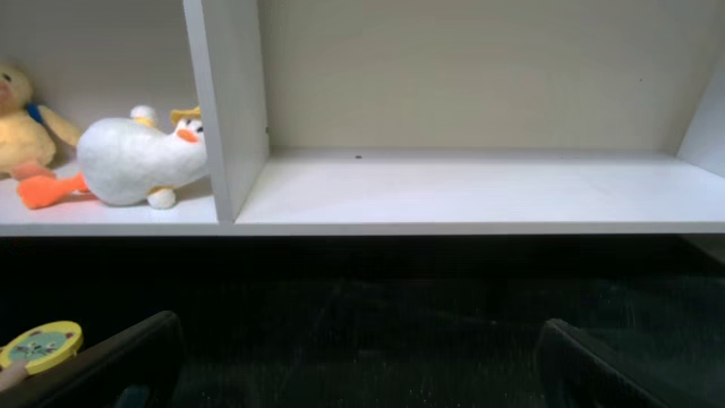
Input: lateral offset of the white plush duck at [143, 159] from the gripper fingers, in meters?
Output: 0.185 meters to the left.
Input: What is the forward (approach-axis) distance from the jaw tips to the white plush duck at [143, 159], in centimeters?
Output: The white plush duck at [143, 159]: 21.3 centimeters.
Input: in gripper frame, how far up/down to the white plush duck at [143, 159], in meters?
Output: You'd move 0.036 meters down.
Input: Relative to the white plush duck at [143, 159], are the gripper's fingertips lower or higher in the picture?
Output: The gripper's fingertips are lower in the picture.
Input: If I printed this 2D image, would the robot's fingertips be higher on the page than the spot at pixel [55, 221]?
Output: No.
